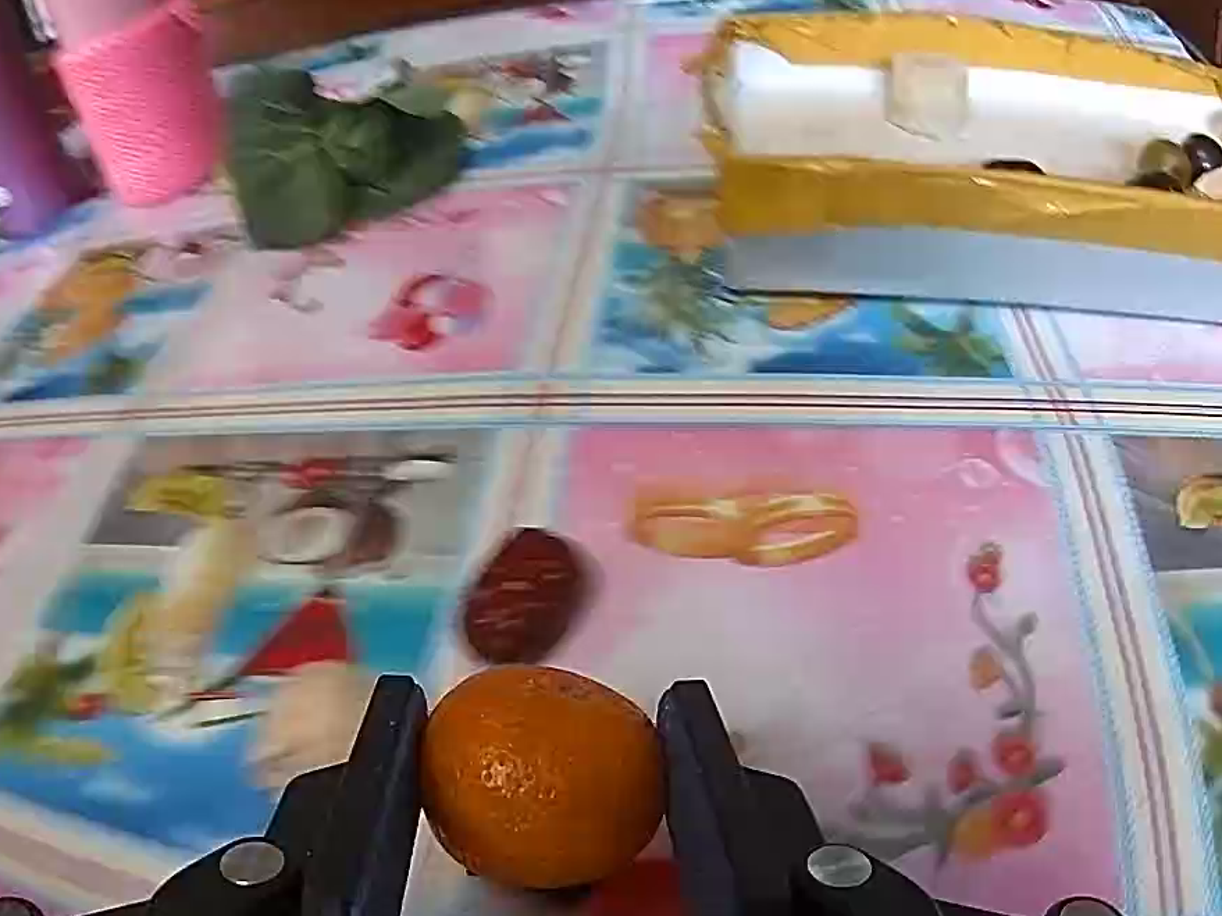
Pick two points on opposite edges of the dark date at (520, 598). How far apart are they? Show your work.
True size ~ 2.3 cm
Edge pixels: (476, 577), (573, 625)
Apparent size = sqrt((573 - 476)**2 + (625 - 577)**2) = 108 px
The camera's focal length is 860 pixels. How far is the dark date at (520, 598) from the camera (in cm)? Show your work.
Distance from the camera = focal length * true size / apparent size = 860 * 2.3 / 108 = 18.3 cm
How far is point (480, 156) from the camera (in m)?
0.37
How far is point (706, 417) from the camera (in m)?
0.22
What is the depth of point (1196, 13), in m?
0.83
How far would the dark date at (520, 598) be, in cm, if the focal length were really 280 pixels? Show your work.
Distance from the camera = focal length * true size / apparent size = 280 * 2.3 / 108 = 6.0 cm
